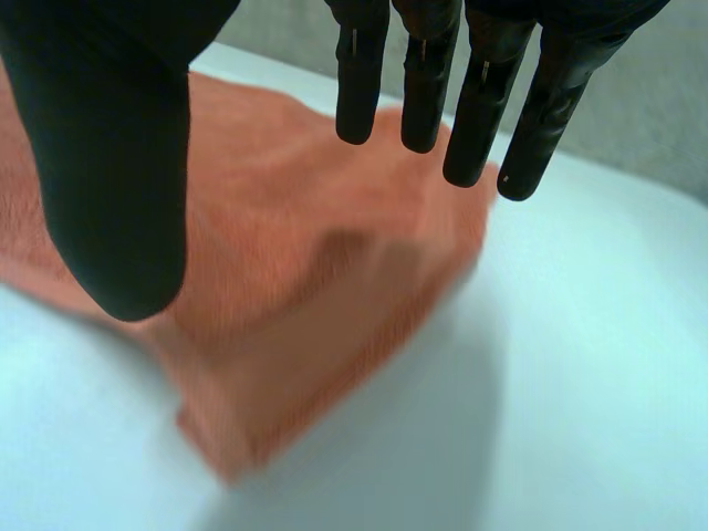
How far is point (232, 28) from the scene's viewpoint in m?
0.689

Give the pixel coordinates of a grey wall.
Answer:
(663, 110)

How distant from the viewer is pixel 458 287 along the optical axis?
0.856 feet

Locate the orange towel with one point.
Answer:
(310, 288)

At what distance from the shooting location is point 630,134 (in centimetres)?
56.8

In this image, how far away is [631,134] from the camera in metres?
0.568

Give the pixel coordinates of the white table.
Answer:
(553,386)

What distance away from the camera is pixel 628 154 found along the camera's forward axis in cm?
58.0
